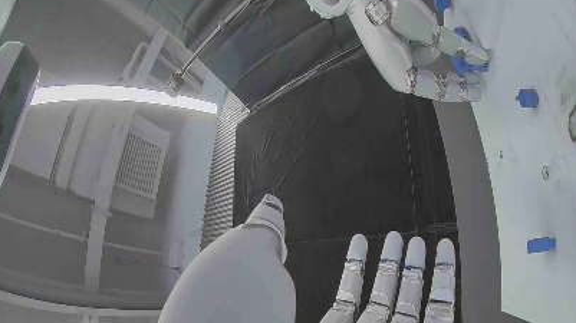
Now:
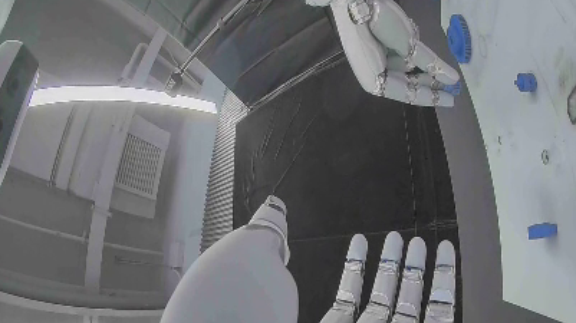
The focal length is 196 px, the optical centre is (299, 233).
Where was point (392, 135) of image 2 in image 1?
[393, 138]
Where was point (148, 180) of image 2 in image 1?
[148, 180]
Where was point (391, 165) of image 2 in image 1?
[391, 168]
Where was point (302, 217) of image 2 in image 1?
[302, 219]
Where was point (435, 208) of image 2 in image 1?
[435, 212]
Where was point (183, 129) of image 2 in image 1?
[183, 130]
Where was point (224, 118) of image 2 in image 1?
[225, 119]
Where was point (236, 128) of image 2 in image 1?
[236, 129]
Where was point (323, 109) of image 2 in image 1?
[324, 112]
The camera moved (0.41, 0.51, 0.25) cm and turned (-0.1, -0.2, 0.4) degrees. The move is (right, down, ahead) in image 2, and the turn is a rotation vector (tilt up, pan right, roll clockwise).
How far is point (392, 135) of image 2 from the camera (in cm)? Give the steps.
Match in image 1: (393, 138)
Lens distortion: too large to triangulate
Depth by eye ≈ 70.3 cm
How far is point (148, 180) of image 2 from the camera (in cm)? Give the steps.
Match in image 1: (148, 180)
Lens distortion: too large to triangulate
Depth by eye ≈ 178.3 cm
